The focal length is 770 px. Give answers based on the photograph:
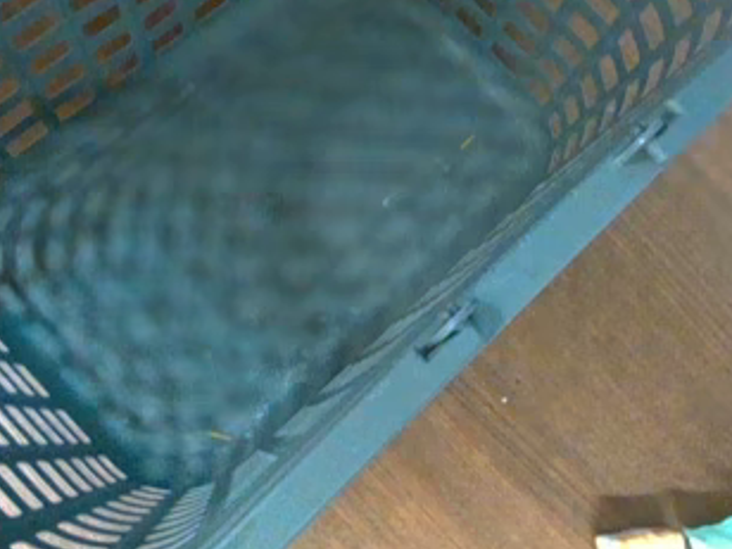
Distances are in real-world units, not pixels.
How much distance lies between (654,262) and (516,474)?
19.0 cm

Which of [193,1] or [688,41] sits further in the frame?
[193,1]

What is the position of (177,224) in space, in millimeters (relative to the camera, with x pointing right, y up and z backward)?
(-121, 32, -509)

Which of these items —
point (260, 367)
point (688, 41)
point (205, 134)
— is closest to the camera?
point (688, 41)

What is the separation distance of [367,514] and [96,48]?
1.089ft

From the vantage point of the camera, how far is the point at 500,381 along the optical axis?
0.53 m

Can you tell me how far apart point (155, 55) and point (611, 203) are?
0.37 meters

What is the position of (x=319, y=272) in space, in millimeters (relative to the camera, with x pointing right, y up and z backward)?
(-30, 1, -509)

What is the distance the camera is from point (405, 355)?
23.3 centimetres

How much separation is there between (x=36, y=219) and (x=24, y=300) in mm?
53

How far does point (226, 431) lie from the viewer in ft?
1.56

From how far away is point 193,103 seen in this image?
1.747 feet

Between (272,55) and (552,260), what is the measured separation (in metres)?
0.36

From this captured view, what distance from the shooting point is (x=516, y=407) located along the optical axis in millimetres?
521

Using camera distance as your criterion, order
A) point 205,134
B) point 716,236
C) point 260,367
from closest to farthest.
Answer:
point 260,367
point 205,134
point 716,236

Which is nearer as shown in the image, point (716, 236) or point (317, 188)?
point (317, 188)

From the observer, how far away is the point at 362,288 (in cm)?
50.9

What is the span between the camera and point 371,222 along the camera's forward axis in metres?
0.52

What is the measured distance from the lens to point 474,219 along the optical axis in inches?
20.76

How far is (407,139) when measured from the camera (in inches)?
21.30

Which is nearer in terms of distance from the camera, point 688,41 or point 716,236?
point 688,41

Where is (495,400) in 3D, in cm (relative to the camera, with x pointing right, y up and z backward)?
(8.9, -8.6, -52.1)

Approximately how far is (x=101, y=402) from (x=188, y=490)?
0.254ft
